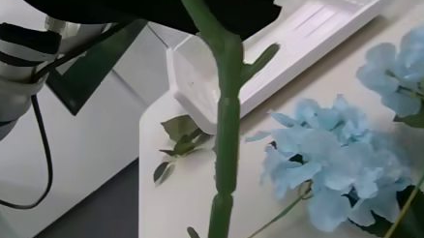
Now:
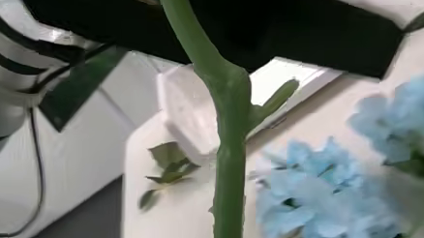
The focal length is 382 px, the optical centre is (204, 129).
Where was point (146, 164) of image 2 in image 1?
[159, 139]
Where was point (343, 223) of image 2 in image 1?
[352, 174]
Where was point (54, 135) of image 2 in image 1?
[71, 121]
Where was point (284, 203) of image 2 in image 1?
[292, 159]
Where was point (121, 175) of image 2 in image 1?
[137, 157]
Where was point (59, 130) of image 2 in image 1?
[74, 113]
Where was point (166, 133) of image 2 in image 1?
[177, 106]
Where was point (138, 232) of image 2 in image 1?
[154, 203]
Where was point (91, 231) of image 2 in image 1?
[111, 213]
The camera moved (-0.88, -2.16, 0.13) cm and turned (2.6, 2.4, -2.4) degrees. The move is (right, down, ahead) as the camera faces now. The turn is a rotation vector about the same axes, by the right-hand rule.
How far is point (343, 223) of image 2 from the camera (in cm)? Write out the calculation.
Same point in image 1: (352, 174)
Lens distortion: small
Corrected for the turn = (352, 174) rotated by (-2.6, -2.4, 2.4) degrees = (332, 197)
Disparity in y = 197 − 223 = -26 px
Pixels from centre = 197 − 129 = 68 px
Depth = (focal length × move down − pixels from centre × move ahead) ÷ disparity = (382 × (-2.16) − 68 × 0.13) ÷ (-26) = (-825.12 − 8.84) ÷ (-26) = -833.96 ÷ (-26) = 32.1 cm
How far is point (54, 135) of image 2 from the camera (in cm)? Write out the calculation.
Same point in image 1: (71, 121)
Lens distortion: small
Corrected for the turn = (71, 121) rotated by (-2.6, -2.4, 2.4) degrees = (53, 132)
Disparity in y = 132 − 135 = -3 px, too small to triangulate
Depth by eye ≈ 234.9 cm
